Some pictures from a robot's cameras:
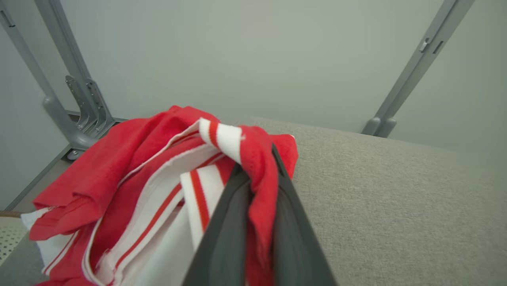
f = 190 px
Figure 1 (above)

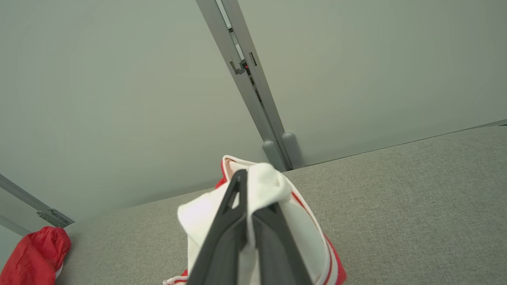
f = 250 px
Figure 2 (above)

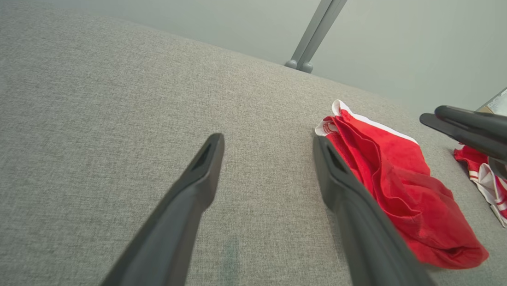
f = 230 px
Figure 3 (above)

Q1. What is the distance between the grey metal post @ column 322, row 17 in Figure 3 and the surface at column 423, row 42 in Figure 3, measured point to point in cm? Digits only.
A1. 37.6

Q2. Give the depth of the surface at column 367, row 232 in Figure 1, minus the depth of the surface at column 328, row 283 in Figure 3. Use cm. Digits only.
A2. 3.4

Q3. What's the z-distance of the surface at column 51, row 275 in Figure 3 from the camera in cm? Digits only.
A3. 12.3

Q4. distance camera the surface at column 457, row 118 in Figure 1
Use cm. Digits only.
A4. 62.1

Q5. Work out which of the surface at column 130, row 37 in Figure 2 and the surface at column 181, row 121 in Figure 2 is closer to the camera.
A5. surface at column 130, row 37 in Figure 2

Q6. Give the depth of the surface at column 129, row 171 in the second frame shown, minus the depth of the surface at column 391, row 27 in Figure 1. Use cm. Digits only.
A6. 33.7

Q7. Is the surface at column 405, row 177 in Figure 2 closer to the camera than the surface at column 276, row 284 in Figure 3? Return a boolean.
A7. false

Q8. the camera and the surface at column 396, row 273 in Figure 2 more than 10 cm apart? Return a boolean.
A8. true

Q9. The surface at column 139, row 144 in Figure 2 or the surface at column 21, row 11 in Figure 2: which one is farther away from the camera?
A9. surface at column 139, row 144 in Figure 2

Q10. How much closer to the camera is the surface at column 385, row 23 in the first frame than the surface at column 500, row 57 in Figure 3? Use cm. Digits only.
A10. 31.9

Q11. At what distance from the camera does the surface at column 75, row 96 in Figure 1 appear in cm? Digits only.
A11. 54.9

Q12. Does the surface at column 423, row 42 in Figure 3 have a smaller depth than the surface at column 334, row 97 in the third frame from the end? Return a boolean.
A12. false

